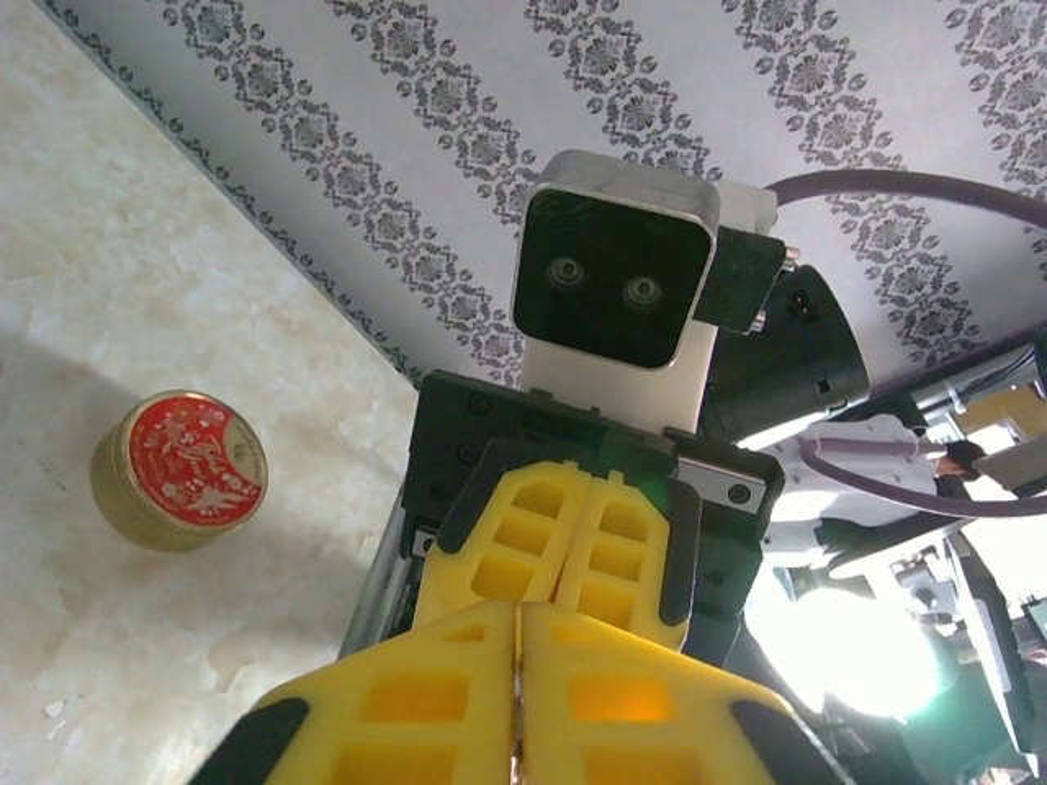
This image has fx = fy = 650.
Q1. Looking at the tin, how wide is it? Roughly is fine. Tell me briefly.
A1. Approximately 102 millimeters.

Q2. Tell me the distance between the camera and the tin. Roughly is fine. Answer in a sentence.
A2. The depth is 391 millimeters.

